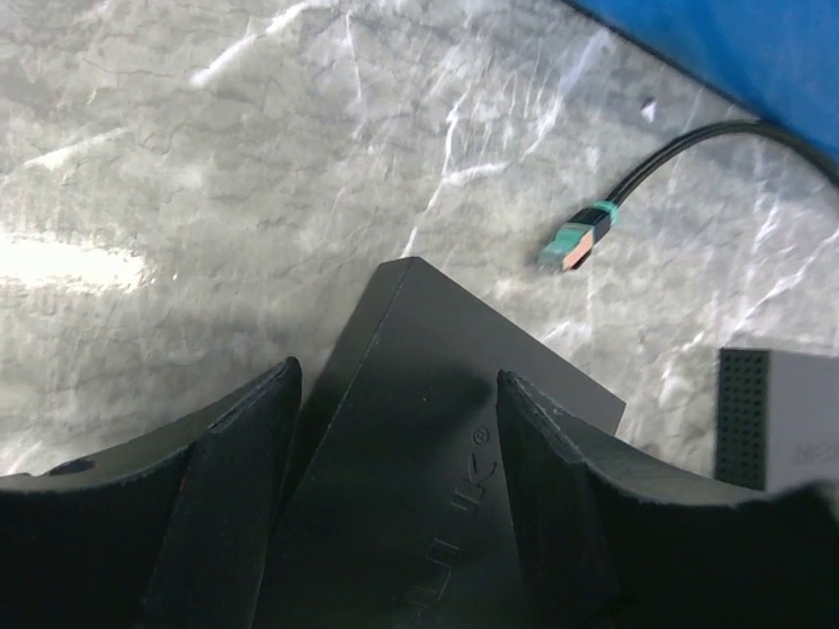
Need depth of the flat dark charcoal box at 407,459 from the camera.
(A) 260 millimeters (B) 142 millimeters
B
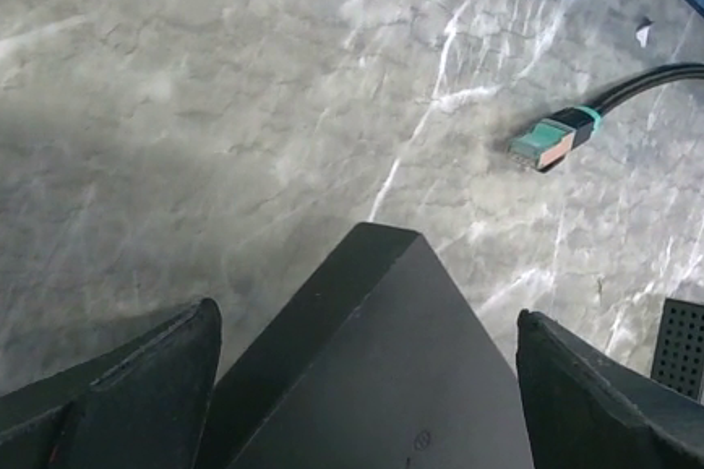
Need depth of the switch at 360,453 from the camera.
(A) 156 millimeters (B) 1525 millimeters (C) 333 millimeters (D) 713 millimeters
A
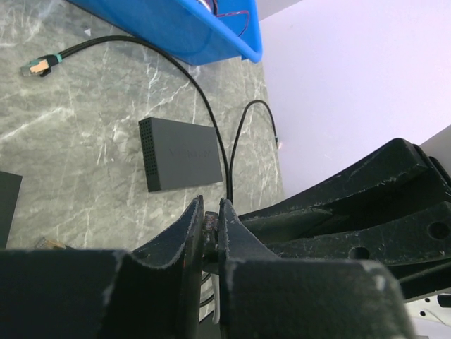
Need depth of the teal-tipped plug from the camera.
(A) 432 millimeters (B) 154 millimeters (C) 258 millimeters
C
